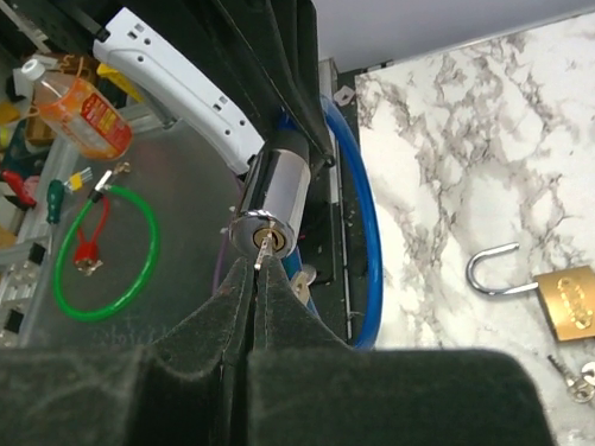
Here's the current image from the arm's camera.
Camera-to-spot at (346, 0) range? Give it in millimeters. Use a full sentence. The camera sees the spot at (346, 0) at a depth of 661 mm.
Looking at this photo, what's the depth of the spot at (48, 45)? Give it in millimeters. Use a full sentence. Relative to the camera, the spot at (48, 45) sits at a depth of 2310 mm.
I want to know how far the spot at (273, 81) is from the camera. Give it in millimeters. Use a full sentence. The z-distance from the camera to the spot at (273, 81) is 197 mm.
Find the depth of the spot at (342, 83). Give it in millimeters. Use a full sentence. From where the picture was taken, the spot at (342, 83) is about 734 mm away.
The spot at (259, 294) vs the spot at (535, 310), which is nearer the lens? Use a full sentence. Between the spot at (259, 294) and the spot at (535, 310), the one closer to the camera is the spot at (259, 294).
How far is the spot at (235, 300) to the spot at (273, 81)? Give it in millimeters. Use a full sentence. As the crow flies, the spot at (235, 300) to the spot at (273, 81) is 122 mm.
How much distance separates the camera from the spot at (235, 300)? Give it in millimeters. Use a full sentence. In camera coordinates, the spot at (235, 300) has a depth of 103 mm.
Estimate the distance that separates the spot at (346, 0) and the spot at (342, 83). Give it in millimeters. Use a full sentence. A string stretched from the spot at (346, 0) to the spot at (342, 83) would measure 124 mm.
